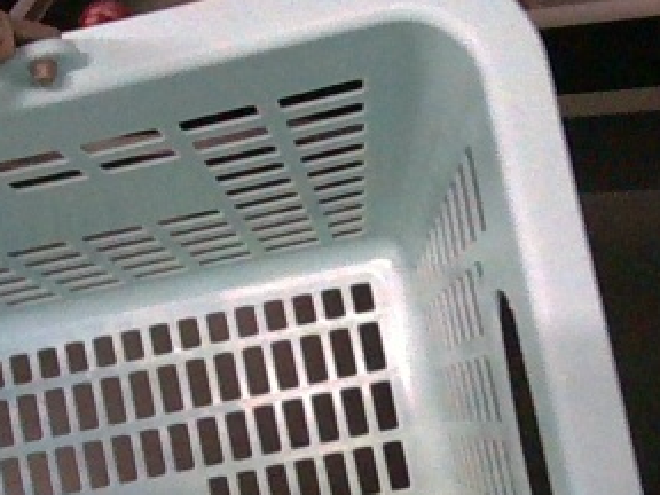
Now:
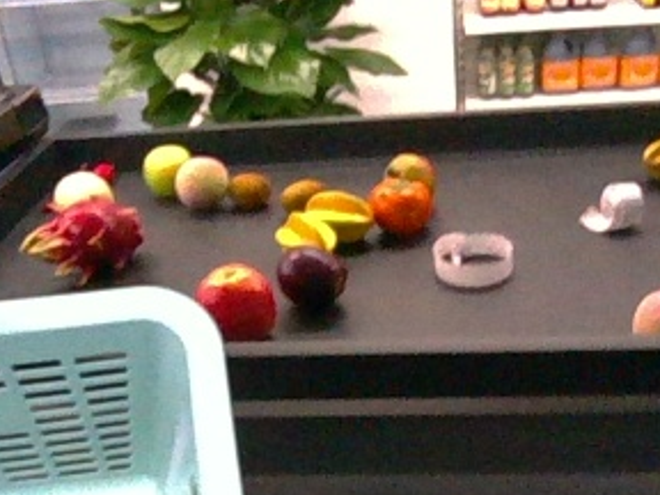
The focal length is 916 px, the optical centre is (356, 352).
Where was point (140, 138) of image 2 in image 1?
out of view
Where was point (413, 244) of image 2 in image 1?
out of view
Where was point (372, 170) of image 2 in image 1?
out of view
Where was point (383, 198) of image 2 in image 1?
out of view
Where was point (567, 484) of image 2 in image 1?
out of view
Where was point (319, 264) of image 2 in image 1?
out of view
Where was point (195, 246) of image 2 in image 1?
out of view
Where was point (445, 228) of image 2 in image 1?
out of view
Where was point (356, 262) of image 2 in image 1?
out of view
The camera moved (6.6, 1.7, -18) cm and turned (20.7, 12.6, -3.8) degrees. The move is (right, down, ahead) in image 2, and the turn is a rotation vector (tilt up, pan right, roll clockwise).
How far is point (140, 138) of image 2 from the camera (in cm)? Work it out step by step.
Same point in image 1: out of view, so can't triangulate
Depth ≈ 150.6 cm
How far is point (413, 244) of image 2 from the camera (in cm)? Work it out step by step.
Same point in image 1: out of view, so can't triangulate
Depth ≈ 120.6 cm
